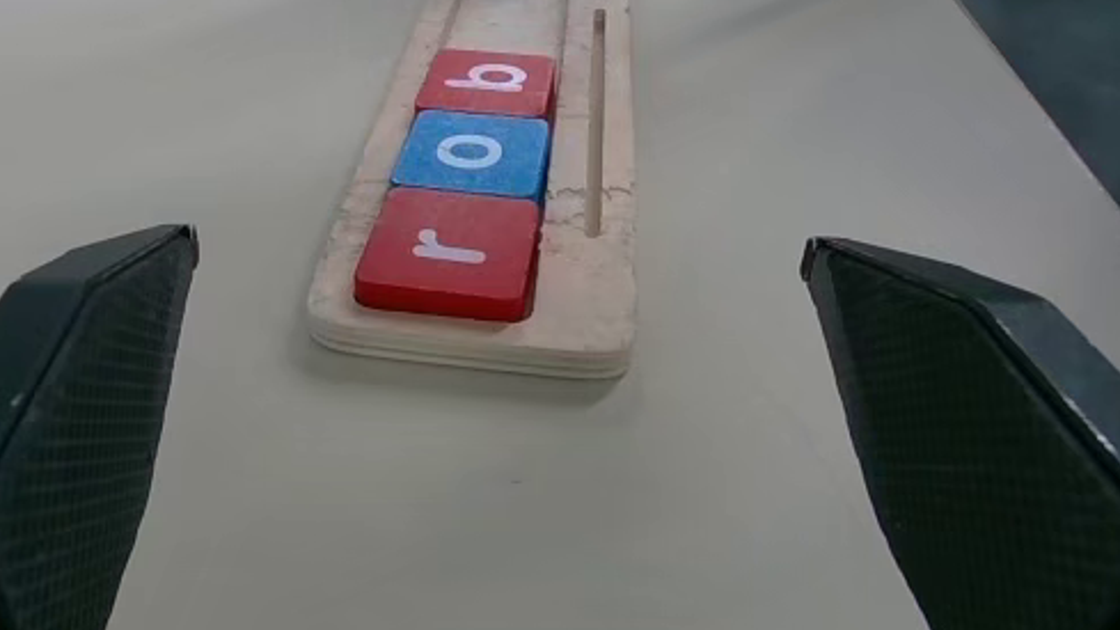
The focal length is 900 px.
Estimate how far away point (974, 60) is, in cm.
24.1
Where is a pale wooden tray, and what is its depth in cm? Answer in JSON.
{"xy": [566, 12], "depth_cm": 25.1}
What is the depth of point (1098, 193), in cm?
19.5
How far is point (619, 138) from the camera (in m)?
0.19
